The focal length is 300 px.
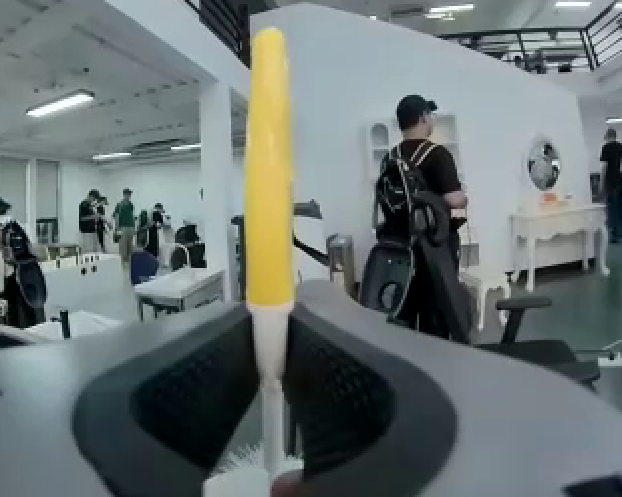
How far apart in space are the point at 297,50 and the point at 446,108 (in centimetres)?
185.4

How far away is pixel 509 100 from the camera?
2761 millimetres

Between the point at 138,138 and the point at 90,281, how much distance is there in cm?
276.1

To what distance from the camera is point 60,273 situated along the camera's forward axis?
3.49 m

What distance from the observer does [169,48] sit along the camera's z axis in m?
1.78

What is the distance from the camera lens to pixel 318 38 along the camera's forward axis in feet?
9.66

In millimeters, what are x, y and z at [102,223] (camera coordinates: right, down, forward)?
(-4263, -301, 5398)

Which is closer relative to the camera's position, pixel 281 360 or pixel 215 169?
pixel 281 360

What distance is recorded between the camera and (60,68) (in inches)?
79.53

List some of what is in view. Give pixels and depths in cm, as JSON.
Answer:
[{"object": "brush", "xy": [267, 175], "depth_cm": 8.6}]

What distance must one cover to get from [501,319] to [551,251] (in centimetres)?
106.7

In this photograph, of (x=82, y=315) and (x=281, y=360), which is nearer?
(x=281, y=360)

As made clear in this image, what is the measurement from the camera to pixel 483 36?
12.926ft

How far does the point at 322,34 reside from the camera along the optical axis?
115.40 inches

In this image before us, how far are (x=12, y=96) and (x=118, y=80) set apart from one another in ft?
5.03

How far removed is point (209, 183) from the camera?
2.68 metres

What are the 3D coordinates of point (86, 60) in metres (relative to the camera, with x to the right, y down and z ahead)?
(-2.156, -1.666, 2.004)

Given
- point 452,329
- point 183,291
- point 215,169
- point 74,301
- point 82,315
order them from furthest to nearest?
point 74,301 → point 215,169 → point 183,291 → point 82,315 → point 452,329
